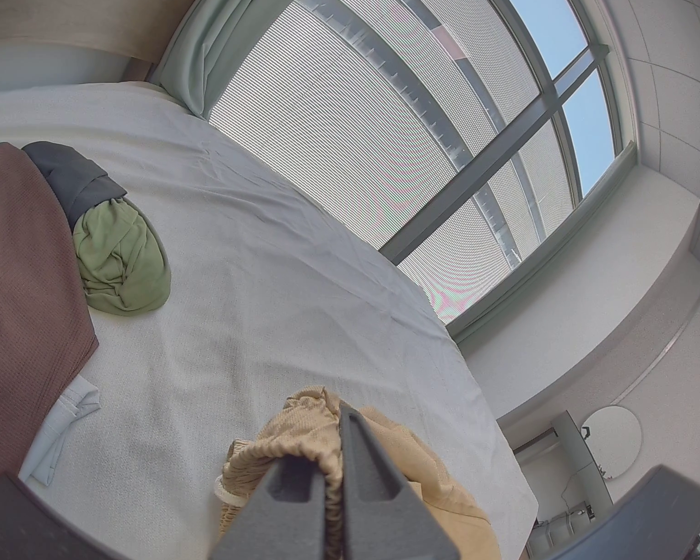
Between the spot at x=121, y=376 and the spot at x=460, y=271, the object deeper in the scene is the spot at x=460, y=271.
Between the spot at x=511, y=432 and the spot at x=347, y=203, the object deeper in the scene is the spot at x=511, y=432.
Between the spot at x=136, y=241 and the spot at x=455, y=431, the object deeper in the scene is the spot at x=455, y=431.
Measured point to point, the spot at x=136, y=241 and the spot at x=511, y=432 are 289.4cm apart.
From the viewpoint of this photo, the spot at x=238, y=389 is 21.6cm away.
